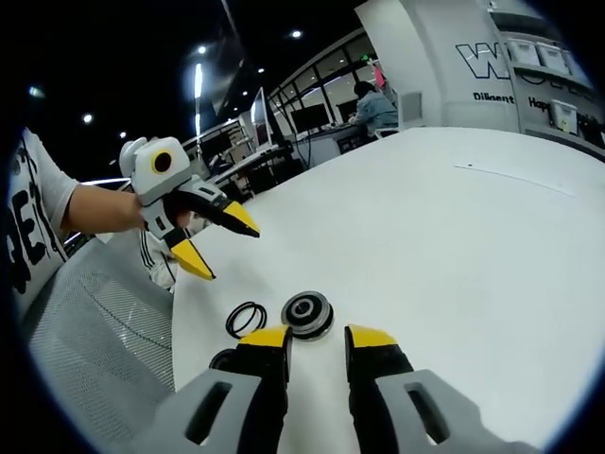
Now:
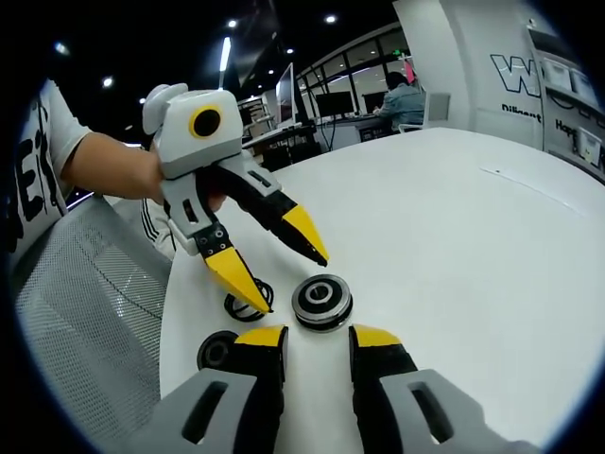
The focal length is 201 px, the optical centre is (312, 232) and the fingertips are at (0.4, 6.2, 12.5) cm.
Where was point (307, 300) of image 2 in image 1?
[293, 315]
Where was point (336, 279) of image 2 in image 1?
[316, 294]
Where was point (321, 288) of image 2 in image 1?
[304, 304]
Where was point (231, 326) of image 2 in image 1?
[234, 344]
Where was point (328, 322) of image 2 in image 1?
[313, 332]
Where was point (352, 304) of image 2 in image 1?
[332, 314]
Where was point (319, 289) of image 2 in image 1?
[302, 305]
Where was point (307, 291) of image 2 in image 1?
[293, 308]
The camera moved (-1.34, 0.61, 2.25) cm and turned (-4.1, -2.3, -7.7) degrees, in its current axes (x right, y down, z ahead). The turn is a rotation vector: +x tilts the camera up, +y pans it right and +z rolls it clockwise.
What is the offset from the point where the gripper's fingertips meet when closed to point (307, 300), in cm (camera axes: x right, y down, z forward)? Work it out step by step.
Same point in image 1: (293, 315)
Lens distortion: too large to triangulate
Depth ≈ 13.3 cm
Right of the camera ≈ -0.3 cm
Down from the camera ≈ 4.7 cm
Offset = (right, down, depth) − fingertips = (-0.3, 4.7, 13.3) − (0.4, 6.2, 12.5) = (-0.7, -1.5, 0.8) cm
Between the fingers? maybe
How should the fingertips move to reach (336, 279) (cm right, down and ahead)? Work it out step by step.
Same point in image 1: (316, 294)
Lens distortion: small
Corrected for the turn = (316, 294) rotated by (4.1, 2.3, 7.7) degrees = (317, 279)
Parallax in x = 317 − 336 = -19 px
Pixels from centre = 317 − 312 = 5 px
Depth = (focal length × move right − pixels from centre × move ahead) / parallax = (201 × (-1.34) − 5 × 2.25) / (-19) = (-269.34 − 11.25) / (-19) = -280.59 / (-19) = 14.8 cm
Right of the camera = (x − centre x) × depth / focal length = (336 − 312) × 14.8 / 201 = 1.8 cm
Down from the camera = (y − centre y) × depth / focal length = (279 − 232) × 14.8 / 201 = 3.5 cm
Offset = (right, down, depth) − fingertips = (1.8, 3.5, 14.8) − (0.4, 6.2, 12.5) = (1.4, -2.7, 2.3) cm
Between the fingers? no
